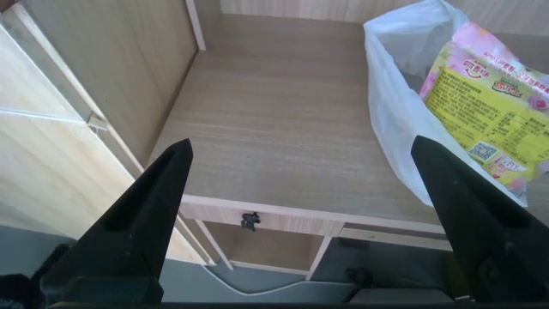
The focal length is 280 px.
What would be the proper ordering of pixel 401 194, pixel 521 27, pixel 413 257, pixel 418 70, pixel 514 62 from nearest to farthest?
pixel 514 62 → pixel 401 194 → pixel 418 70 → pixel 521 27 → pixel 413 257

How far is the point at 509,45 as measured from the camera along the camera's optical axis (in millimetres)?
596

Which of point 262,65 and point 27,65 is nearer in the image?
point 27,65

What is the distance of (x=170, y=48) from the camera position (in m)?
0.476

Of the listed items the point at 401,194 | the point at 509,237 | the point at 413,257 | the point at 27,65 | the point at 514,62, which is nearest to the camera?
the point at 509,237

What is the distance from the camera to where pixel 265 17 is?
645 mm

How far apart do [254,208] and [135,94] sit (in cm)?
23.4

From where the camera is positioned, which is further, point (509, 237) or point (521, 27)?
point (521, 27)

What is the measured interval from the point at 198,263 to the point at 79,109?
28.74 inches

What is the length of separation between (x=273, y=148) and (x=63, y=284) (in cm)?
38.0

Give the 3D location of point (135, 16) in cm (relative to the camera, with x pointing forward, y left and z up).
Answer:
(37.9, 18.5, 19.3)

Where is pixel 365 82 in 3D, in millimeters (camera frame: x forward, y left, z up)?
(529, -173, 144)

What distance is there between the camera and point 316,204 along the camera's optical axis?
39.0 cm

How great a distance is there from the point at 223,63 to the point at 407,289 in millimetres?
940

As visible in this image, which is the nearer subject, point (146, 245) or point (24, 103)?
point (146, 245)

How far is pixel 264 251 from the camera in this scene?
3.005 ft

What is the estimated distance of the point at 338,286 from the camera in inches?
38.52

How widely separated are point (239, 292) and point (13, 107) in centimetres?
83.4

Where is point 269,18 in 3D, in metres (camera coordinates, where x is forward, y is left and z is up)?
(0.644, 0.008, 0.323)

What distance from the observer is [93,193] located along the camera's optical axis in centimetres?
52.4

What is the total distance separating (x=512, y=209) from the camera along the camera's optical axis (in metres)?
0.084

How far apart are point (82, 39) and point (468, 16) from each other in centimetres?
71.4

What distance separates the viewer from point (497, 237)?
7.8cm
